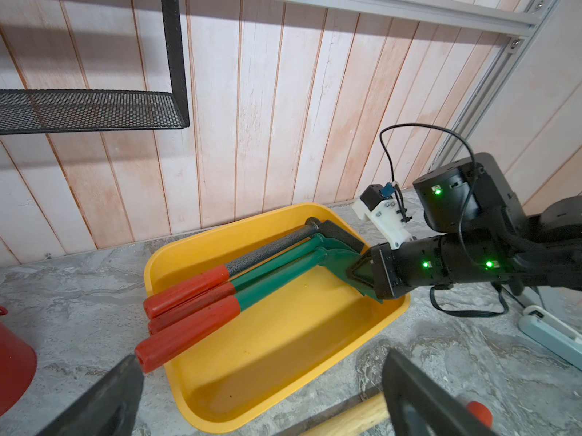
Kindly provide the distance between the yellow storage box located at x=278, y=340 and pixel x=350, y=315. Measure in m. 0.128 metres.
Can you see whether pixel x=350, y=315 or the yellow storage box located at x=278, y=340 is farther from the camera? Pixel x=350, y=315.
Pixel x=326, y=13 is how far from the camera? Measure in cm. 40.0 centimetres.
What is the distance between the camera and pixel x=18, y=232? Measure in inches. 13.6 inches.
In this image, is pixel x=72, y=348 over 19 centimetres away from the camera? Yes.
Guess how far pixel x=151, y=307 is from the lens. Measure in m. 0.256 metres.
